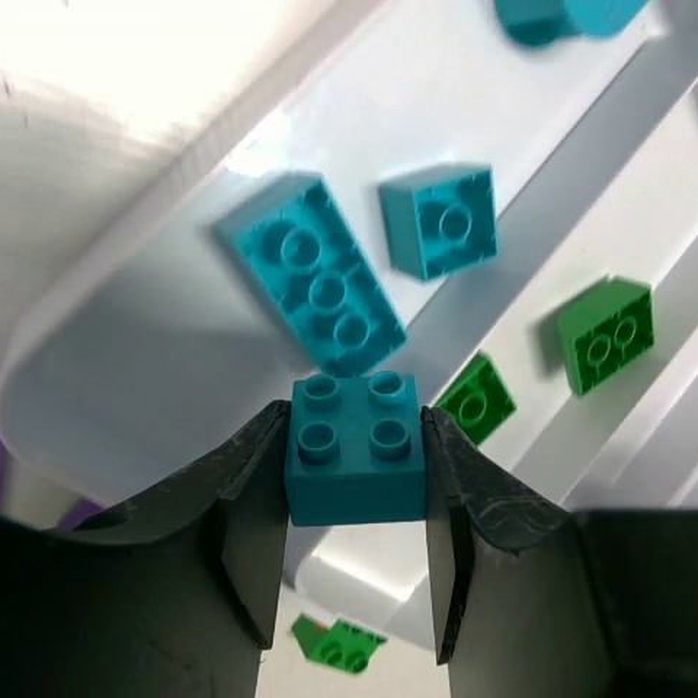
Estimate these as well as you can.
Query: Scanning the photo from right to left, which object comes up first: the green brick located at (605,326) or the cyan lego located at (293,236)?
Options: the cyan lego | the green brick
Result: the green brick
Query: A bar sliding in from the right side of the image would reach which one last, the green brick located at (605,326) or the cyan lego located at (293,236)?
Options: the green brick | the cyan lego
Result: the cyan lego
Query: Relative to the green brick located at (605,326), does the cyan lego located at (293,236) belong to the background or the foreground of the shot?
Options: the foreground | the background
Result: the foreground
